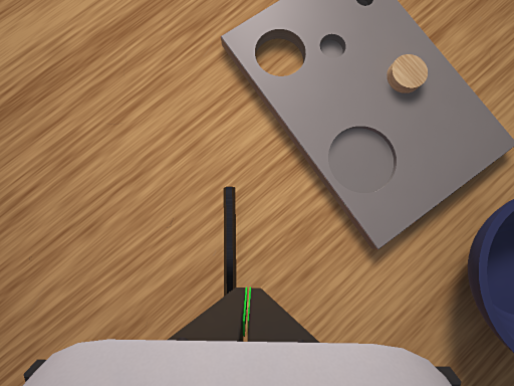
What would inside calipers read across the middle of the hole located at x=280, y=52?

35 millimeters

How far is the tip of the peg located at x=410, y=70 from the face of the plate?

7 millimeters

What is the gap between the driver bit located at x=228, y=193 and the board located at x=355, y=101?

51 millimeters

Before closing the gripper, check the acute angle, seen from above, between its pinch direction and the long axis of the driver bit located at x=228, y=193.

88°

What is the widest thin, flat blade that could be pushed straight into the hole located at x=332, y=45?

18 millimeters

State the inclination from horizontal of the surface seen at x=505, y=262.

0°

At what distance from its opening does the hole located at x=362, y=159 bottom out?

4 millimeters

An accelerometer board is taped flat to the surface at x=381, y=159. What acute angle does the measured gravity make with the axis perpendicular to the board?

0°

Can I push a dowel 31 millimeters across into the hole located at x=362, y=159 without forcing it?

Yes

